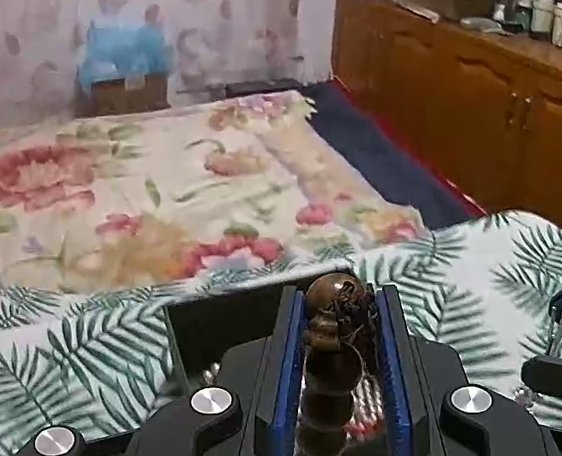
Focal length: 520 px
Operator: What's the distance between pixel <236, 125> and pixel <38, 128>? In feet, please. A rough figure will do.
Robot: 2ft
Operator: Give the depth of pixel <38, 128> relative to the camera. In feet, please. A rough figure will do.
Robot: 4ft
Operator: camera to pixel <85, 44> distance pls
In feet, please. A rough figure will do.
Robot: 6ft
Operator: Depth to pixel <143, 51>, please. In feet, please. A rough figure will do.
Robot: 6ft
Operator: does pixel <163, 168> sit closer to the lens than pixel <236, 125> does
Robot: Yes
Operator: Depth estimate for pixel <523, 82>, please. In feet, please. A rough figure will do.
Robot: 5ft
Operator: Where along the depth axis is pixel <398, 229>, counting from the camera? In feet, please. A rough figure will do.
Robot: 3ft
